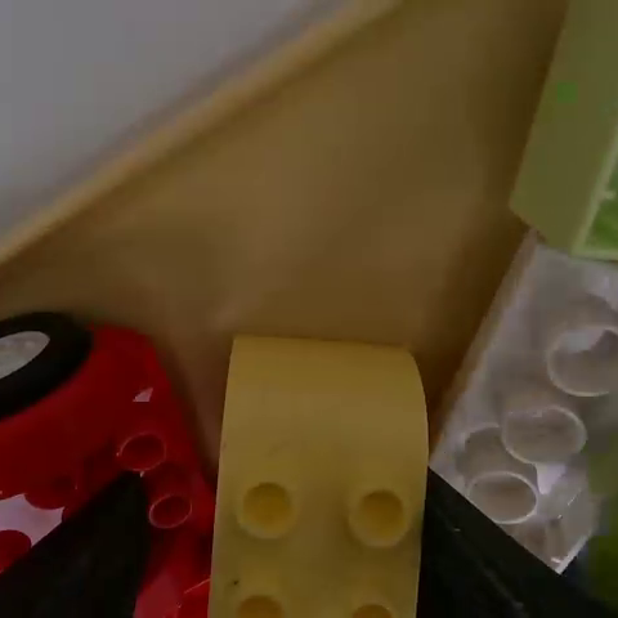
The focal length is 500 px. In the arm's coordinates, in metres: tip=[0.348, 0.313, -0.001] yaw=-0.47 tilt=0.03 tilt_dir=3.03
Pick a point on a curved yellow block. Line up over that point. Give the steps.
Curved yellow block: at (322, 401)
Where the gripper would land: (272, 496)
Error right in the picture ≈ 0.008 m
Error up in the picture ≈ 0.026 m
Picture right, in the arm's axes = (cos(yaw), sin(yaw)) = (cos(-0.47), sin(-0.47)) = (0.892, -0.453)
Picture up, in the arm's axes = (-sin(yaw), cos(yaw)) = (0.453, 0.892)
Move = error right * picture right + error up * picture up = 0.008 * (0.892, -0.453) + 0.026 * (0.453, 0.892) = (0.019, 0.020) m
Goal = tip + move = (0.348, 0.313) + (0.019, 0.020) = (0.367, 0.333) m
Distance to move = sqrt(0.019^2 + 0.020^2) = 0.028 m
Already lined up (within 0.02 m)? 0.028 >= 0.02, so no
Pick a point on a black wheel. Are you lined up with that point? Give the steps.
Black wheel: at (1, 371)
Where the gripper would land: (272, 496)
Error right in the picture ≈ -0.041 m
Error up in the picture ≈ 0.032 m
Picture right, in the arm's axes = (cos(yaw), sin(yaw)) = (cos(-0.47), sin(-0.47)) = (0.892, -0.453)
Picture up, in the arm's axes = (-sin(yaw), cos(yaw)) = (0.453, 0.892)
Move = error right * picture right + error up * picture up = -0.041 * (0.892, -0.453) + 0.032 * (0.453, 0.892) = (-0.022, 0.047) m
Goal = tip + move = (0.348, 0.313) + (-0.022, 0.047) = (0.326, 0.360) m
Distance to move = sqrt((-0.022)^2 + 0.047^2) = 0.052 m
Lined up (within 0.02 m)? 0.052 >= 0.02, so no
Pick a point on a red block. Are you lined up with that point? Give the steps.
Red block: at (92, 412)
Where the gripper would land: (272, 496)
Error right in the picture ≈ -0.028 m
Error up in the picture ≈ 0.026 m
Picture right, in the arm's axes = (cos(yaw), sin(yaw)) = (cos(-0.47), sin(-0.47)) = (0.892, -0.453)
Picture up, in the arm's axes = (-sin(yaw), cos(yaw)) = (0.453, 0.892)
Move = error right * picture right + error up * picture up = -0.028 * (0.892, -0.453) + 0.026 * (0.453, 0.892) = (-0.013, 0.036) m
Goal = tip + move = (0.348, 0.313) + (-0.013, 0.036) = (0.335, 0.349) m
Distance to move = sqrt((-0.013)^2 + 0.036^2) = 0.038 m
Lined up (within 0.02 m)? 0.038 >= 0.02, so no
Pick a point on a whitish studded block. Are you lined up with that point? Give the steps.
Whitish studded block: at (543, 426)
Where the gripper would land: (272, 496)
Error right in the picture ≈ 0.051 m
Error up in the picture ≈ 0.012 m
Picture right, in the arm's axes = (cos(yaw), sin(yaw)) = (cos(-0.47), sin(-0.47)) = (0.892, -0.453)
Picture up, in the arm's axes = (-sin(yaw), cos(yaw)) = (0.453, 0.892)
Move = error right * picture right + error up * picture up = 0.051 * (0.892, -0.453) + 0.012 * (0.453, 0.892) = (0.051, -0.012) m
Goal = tip + move = (0.348, 0.313) + (0.051, -0.012) = (0.399, 0.301) m
Distance to move = sqrt(0.051^2 + (-0.012)^2) = 0.052 m
Lined up (within 0.02 m)? 0.052 >= 0.02, so no
